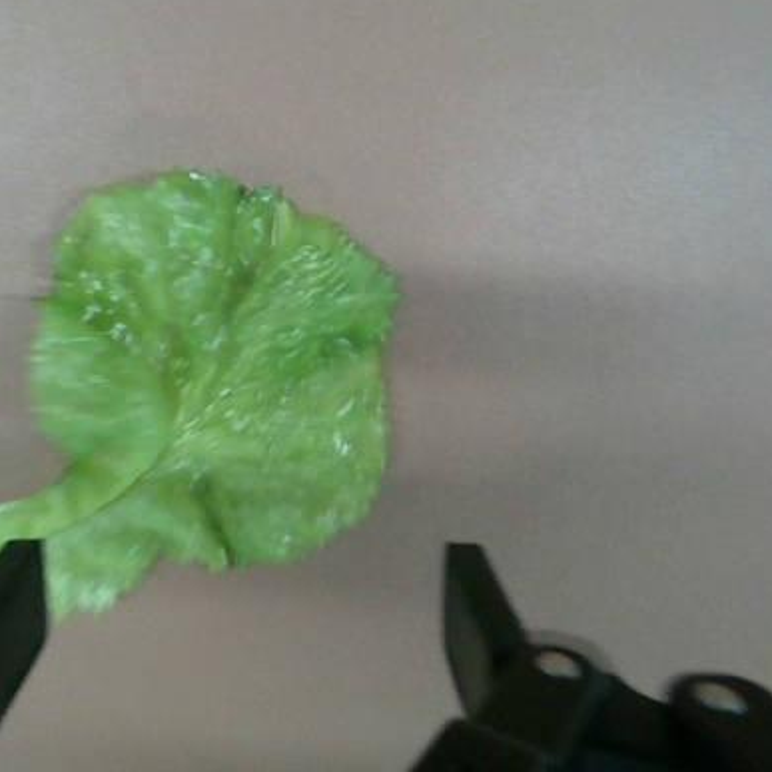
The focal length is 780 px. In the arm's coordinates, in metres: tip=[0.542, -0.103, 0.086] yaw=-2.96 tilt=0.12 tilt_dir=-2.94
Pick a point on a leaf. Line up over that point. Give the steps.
Leaf: pixel (216, 403)
Spot straight below the gripper: (228, 475)
Error right in the picture ≈ -0.004 m
Error up in the picture ≈ 0.023 m
Picture right, in the arm's axes = (cos(yaw), sin(yaw)) = (cos(-2.96), sin(-2.96)) = (-0.984, -0.181)
Picture up, in the arm's axes = (-sin(yaw), cos(yaw)) = (0.181, -0.984)
Move = error right · picture right + error up · picture up = -0.004 · (-0.984, -0.181) + 0.023 · (0.181, -0.984) = (0.008, -0.022) m
Goal = tip + move = (0.542, -0.103) + (0.008, -0.022) = (0.550, -0.125) m
Length of the move = √(0.008² + (-0.022)²) = 0.023 m
Already lined up (within 0.02 m)? 0.023 ≥ 0.02, so no
